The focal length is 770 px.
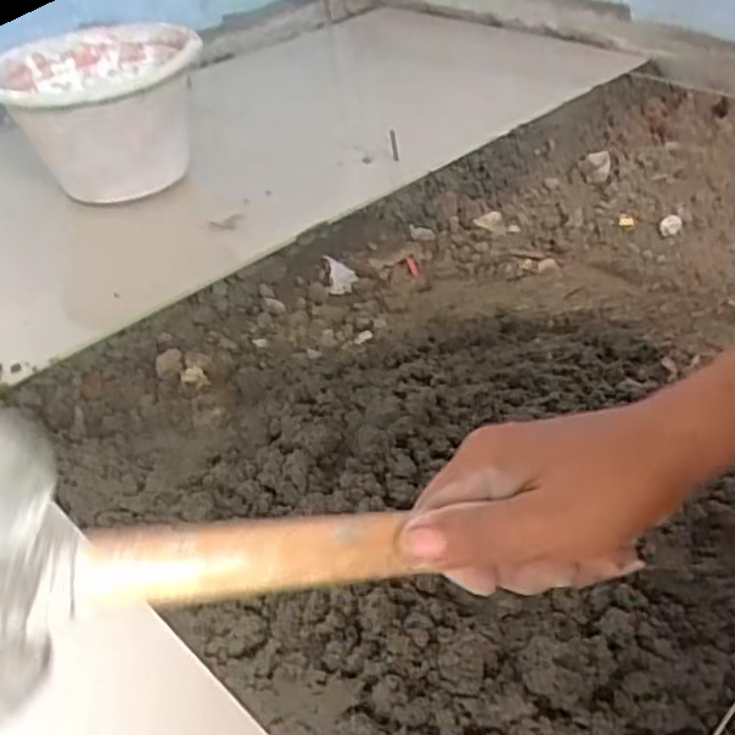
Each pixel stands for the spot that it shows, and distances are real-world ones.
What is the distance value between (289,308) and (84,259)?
30.6 centimetres

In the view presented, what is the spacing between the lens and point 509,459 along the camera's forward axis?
0.319 metres

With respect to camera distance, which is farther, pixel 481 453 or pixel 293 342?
pixel 293 342

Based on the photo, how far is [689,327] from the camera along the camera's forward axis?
2.540ft

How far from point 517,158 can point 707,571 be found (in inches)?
25.36

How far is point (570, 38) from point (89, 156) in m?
0.809

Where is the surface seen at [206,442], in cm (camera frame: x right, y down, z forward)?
(-13.6, 6.3, 65.3)

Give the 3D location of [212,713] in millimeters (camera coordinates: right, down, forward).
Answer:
(-93, 207, 459)

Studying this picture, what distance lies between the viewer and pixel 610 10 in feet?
4.014

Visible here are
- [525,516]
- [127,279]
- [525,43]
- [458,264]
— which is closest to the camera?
[525,516]

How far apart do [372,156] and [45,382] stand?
50.2 cm

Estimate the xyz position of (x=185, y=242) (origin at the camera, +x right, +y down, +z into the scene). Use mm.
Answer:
(-233, -159, 993)

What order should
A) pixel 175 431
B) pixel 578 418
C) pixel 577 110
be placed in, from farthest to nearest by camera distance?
pixel 577 110, pixel 175 431, pixel 578 418

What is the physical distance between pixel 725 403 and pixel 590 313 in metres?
0.455

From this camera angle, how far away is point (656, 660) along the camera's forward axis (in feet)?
1.461

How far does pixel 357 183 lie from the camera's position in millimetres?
1029

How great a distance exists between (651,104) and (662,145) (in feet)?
0.414

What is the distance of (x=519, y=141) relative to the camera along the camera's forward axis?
1.017 metres

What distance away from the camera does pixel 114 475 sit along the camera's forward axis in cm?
59.8

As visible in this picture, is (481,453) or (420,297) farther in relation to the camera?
(420,297)

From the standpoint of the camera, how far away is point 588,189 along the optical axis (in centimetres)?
100.5

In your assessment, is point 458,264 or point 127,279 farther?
point 127,279

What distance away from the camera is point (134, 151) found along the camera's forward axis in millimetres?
855
